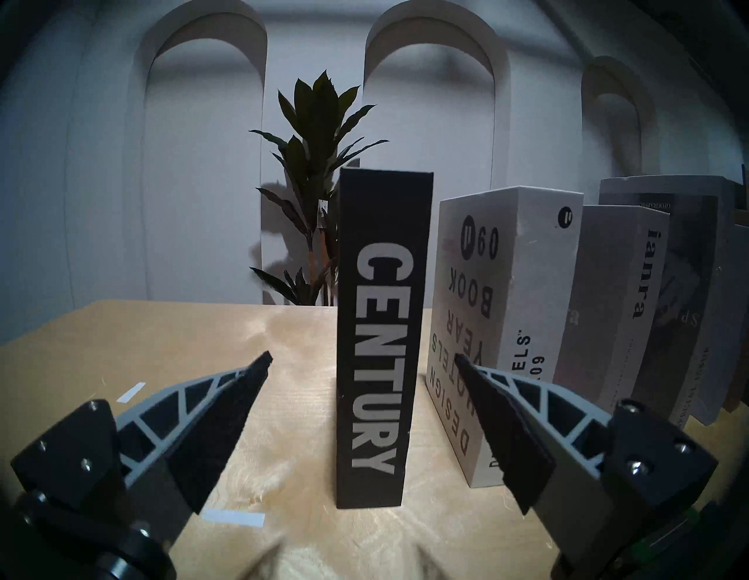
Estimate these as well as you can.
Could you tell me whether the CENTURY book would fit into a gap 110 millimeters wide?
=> Yes.
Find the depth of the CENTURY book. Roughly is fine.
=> 156 millimeters.
